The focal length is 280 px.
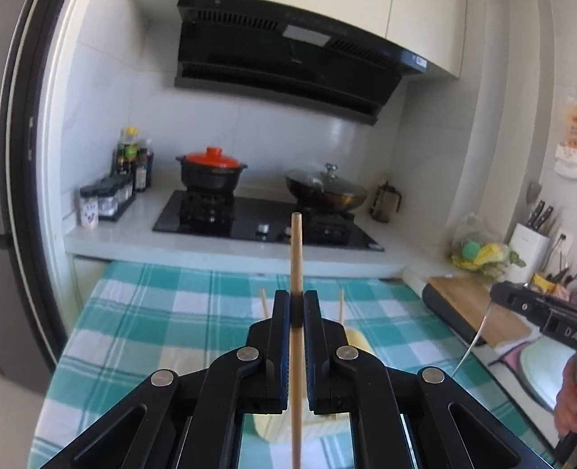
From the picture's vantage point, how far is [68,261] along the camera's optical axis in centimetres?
58.0

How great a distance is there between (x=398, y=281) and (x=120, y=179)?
0.970 metres

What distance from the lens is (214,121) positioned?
1.069 m

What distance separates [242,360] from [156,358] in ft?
1.418

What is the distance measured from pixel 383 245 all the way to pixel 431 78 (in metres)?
0.794

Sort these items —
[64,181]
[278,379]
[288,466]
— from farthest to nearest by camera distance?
1. [64,181]
2. [288,466]
3. [278,379]

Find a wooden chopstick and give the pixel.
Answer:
[296, 254]

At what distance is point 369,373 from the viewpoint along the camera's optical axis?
6.6 centimetres

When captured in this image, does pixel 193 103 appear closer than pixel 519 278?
No

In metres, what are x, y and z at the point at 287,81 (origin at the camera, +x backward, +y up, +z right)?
(-0.958, 0.591, -0.007)

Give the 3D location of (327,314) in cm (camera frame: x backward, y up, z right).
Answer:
(-63.3, -18.9, 9.2)

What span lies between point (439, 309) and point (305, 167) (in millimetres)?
842

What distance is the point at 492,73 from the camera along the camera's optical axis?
2.393ft

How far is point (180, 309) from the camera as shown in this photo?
1.757 feet

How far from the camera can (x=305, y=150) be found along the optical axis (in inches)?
47.59

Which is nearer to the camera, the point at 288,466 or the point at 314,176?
the point at 288,466

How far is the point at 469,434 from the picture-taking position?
0.142 ft

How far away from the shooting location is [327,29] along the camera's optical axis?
691 millimetres
